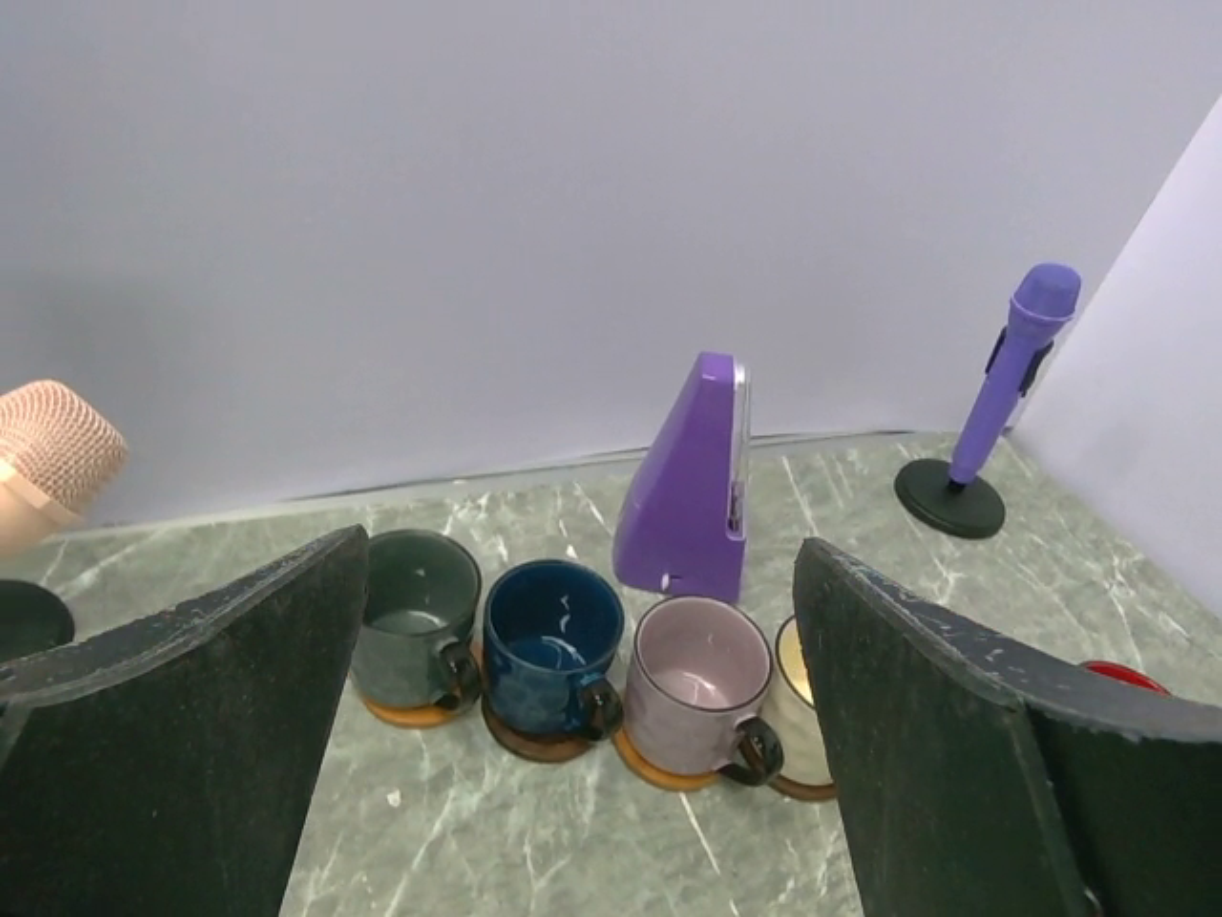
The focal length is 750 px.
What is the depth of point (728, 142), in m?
0.596
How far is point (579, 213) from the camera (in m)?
0.591
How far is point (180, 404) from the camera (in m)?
0.576
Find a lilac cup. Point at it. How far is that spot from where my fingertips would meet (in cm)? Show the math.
Where the fingertips would meet: at (578, 552), depth ≈ 14.9 cm
Lilac cup: at (701, 658), depth ≈ 52.2 cm
Ahead = object depth - fingertip depth = 52.2 - 14.9 = 37.3 cm
Right of the fingertips ≈ 7.1 cm
Down from the fingertips ≈ 11.8 cm
Straight-line distance = √(ahead² + right² + down²) = √(37.3² + 7.1² + 11.8²) = 39.8 cm
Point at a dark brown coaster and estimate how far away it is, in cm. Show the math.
Location: (541, 749)
Edge pixels: (484, 719), (573, 757)
Span in the image = √((573 - 484)² + (757 - 719)²) = 97 px
Physical span ≈ 6.6 cm
Depth = focal length × physical span / span in the image = 750 × 6.6 / 97 = 51.0 cm
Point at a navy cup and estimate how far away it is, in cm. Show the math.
Location: (554, 616)
Edge pixels: (551, 735), (555, 559)
Span in the image = √((555 - 551)² + (735 - 559)²) = 176 px
Physical span ≈ 11.5 cm
Depth = focal length × physical span / span in the image = 750 × 11.5 / 176 = 49.0 cm
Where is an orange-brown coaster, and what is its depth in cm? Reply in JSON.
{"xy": [659, 778], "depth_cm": 49.3}
